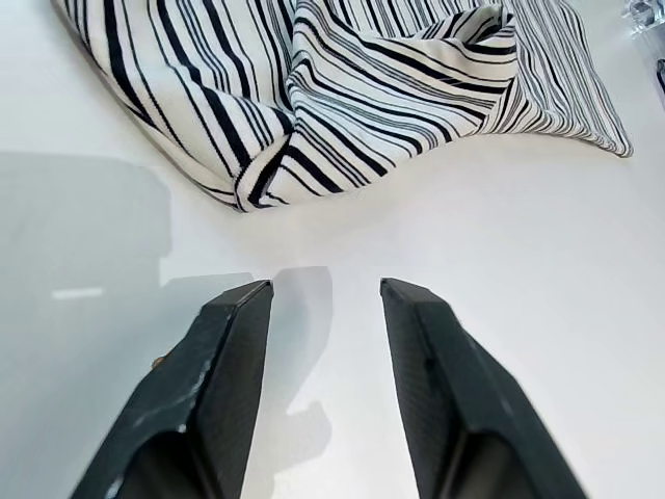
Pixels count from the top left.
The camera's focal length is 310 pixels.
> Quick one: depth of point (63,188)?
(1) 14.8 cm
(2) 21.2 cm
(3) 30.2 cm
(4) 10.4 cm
(4)
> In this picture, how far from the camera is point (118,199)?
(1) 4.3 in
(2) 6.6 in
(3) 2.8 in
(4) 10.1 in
(1)
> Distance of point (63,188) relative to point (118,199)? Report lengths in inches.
0.6 in.
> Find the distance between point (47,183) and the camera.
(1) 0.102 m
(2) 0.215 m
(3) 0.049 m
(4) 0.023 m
(1)
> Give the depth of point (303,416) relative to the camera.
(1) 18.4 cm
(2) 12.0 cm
(2)
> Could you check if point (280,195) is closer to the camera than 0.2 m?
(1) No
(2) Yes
(2)
